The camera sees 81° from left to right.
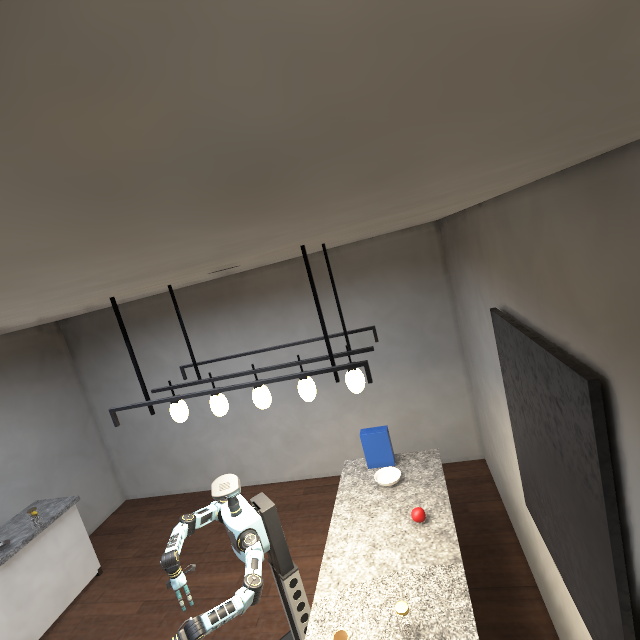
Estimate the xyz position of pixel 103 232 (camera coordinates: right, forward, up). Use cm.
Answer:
(-16.6, 28.6, 6.7)

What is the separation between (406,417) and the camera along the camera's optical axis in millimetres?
4274

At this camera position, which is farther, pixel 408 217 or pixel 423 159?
pixel 408 217

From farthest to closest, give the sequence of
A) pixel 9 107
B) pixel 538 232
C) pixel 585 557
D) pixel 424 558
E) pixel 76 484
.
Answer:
pixel 76 484 → pixel 424 558 → pixel 585 557 → pixel 538 232 → pixel 9 107

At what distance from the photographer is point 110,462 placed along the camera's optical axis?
17.167 ft

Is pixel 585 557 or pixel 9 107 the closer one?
pixel 9 107

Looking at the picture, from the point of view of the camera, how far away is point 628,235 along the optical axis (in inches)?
30.07

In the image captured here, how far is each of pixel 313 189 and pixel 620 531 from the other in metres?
1.332

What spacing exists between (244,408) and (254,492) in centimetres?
108.2

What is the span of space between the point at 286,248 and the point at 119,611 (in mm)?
3958

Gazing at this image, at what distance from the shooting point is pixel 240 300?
435.6 centimetres

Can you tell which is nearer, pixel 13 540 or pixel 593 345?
pixel 593 345

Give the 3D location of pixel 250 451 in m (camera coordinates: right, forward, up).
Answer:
(-0.891, 4.773, -1.687)

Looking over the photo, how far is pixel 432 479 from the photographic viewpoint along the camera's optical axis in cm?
265.9

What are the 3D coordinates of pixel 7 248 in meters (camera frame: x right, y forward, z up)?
(-0.216, 0.257, 0.049)

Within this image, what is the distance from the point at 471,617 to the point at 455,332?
2698mm

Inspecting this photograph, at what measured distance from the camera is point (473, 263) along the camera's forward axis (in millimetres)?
2428

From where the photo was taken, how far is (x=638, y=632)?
113.6 centimetres

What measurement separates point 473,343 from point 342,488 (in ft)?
5.284

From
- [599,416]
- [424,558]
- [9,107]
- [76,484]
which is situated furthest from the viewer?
[76,484]

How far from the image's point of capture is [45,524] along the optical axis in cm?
347.0

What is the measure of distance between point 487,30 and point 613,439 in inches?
49.05

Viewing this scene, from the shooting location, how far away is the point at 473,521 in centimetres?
337.6
